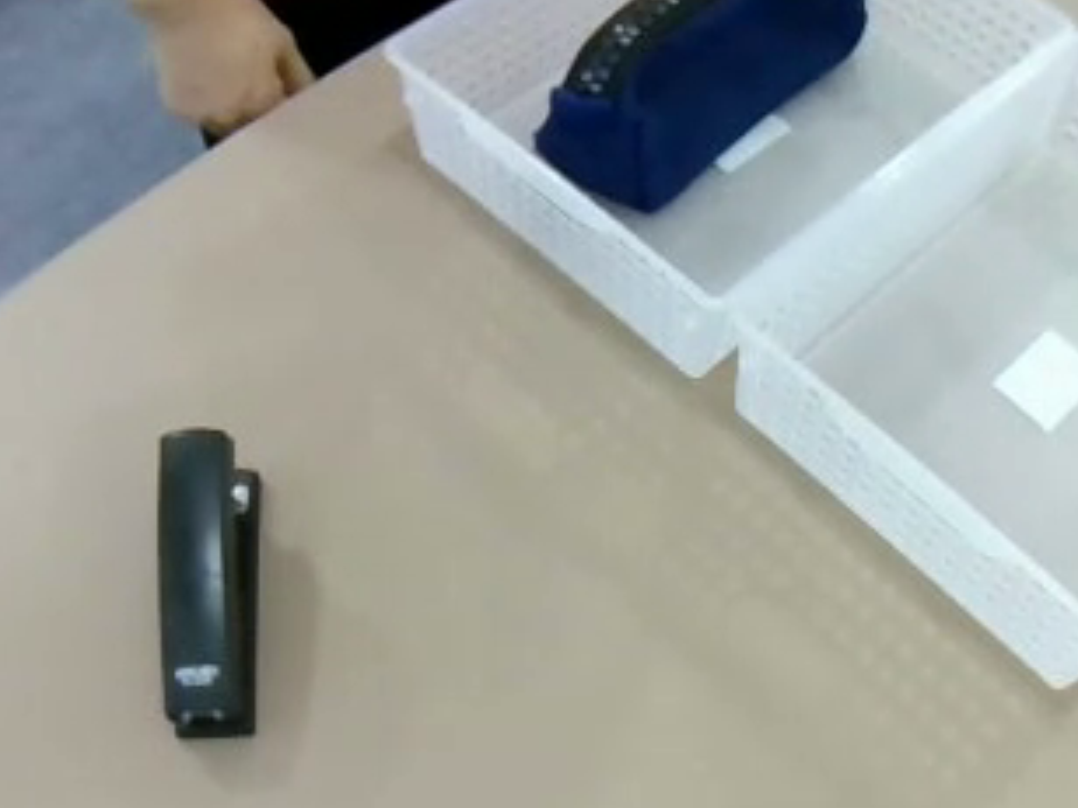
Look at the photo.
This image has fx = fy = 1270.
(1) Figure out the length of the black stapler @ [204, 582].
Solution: About 11.9 cm.
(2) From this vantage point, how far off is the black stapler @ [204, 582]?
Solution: About 47.1 cm.
